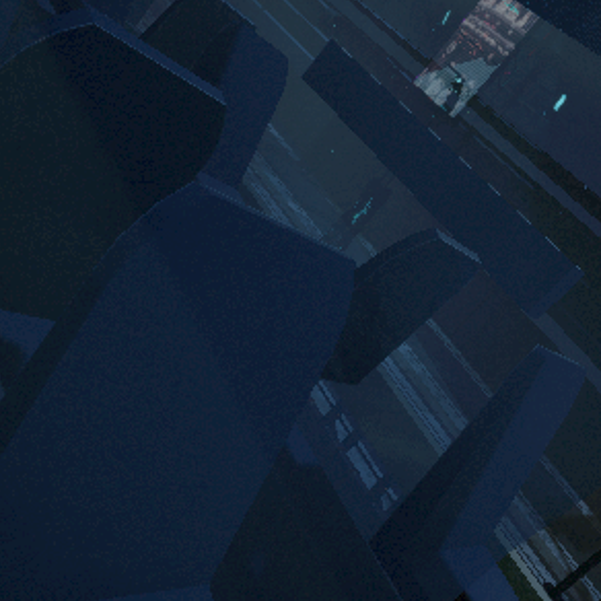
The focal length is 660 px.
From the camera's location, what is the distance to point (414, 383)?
14.5 meters

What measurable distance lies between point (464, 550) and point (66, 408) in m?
1.54

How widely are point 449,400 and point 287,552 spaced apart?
1376cm

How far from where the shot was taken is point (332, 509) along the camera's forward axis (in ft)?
7.67

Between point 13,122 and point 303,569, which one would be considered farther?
point 303,569

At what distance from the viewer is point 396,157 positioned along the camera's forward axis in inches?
119

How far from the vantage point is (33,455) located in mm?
895

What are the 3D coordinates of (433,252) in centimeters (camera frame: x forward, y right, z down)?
(210, 44, -15)

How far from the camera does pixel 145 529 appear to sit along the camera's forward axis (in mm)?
1093

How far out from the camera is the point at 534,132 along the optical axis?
1956 cm

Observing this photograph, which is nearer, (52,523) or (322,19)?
(52,523)

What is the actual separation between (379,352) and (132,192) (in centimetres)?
128

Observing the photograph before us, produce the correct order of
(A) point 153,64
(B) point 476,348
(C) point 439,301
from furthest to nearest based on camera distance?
(B) point 476,348 > (C) point 439,301 > (A) point 153,64

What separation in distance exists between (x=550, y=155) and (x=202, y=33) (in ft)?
59.2

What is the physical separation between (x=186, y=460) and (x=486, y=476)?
3.61ft

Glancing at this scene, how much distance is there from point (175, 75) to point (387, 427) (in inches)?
71.9

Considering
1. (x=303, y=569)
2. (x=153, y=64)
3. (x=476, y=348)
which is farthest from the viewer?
(x=476, y=348)

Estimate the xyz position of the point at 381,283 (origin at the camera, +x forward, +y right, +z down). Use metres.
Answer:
(2.15, 0.28, -0.06)

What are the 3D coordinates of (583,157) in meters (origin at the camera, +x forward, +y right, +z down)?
(18.30, 8.26, -4.12)

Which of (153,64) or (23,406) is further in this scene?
(153,64)

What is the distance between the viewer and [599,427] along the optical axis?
16.3 meters

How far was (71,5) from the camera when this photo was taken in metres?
4.12

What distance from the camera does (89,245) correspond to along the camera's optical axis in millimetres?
1590
